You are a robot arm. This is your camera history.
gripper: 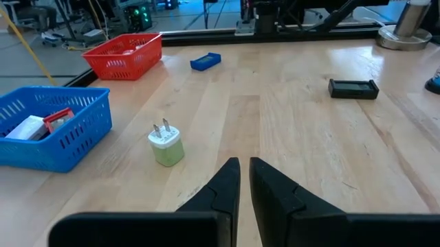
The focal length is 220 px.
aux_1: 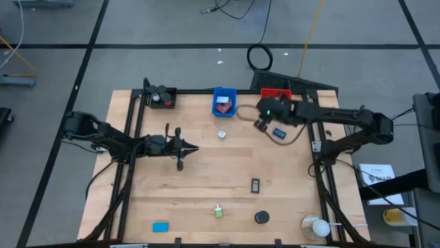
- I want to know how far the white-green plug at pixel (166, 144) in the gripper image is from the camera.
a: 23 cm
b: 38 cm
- a: 23 cm
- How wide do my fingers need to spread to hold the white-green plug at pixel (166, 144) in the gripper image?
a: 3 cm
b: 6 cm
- a: 3 cm
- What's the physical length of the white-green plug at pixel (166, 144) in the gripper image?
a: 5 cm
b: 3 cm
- a: 5 cm
